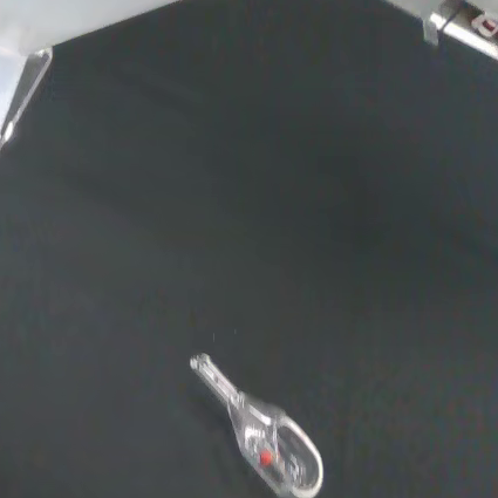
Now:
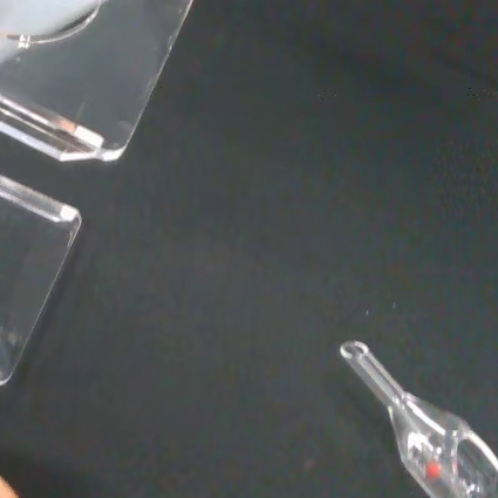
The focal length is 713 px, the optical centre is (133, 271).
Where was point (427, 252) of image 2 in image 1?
[262, 295]
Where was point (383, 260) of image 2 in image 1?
[227, 300]
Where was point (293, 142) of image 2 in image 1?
[156, 212]
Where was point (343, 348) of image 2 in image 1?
[192, 361]
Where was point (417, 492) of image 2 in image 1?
[254, 474]
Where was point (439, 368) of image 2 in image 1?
[272, 381]
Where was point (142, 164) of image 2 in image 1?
[34, 224]
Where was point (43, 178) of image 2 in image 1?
out of view
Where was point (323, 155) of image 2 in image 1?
[180, 222]
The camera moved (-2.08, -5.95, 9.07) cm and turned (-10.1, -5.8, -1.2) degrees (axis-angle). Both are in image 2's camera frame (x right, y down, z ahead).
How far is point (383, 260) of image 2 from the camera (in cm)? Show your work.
Match in image 1: (227, 300)
Lens distortion: small
Without the rotation = (227, 300) rotated by (10.1, 5.8, 1.2) degrees = (304, 176)
Shift in y = 176 − 260 = -84 px
Pixels from centre = 176 − 271 = -95 px
Depth = (focal length × move down − pixels from centre × move ahead) / shift = (713 × (-5.95) − (-95) × 9.07) / (-84) = (-4242.35 − (-861.65)) / (-84) = -3380.7 / (-84) = 40.2 cm
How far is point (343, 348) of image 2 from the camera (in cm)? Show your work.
Match in image 1: (192, 361)
Lens distortion: small
Without the rotation = (192, 361) rotated by (10.1, 5.8, 1.2) degrees = (264, 237)
Shift in y = 237 − 348 = -111 px
Pixels from centre = 237 − 271 = -34 px
Depth = (focal length × move down − pixels from centre × move ahead) / shift = (713 × (-5.95) − (-34) × 9.07) / (-111) = (-4242.35 − (-308.38)) / (-111) = -3933.97 / (-111) = 35.4 cm
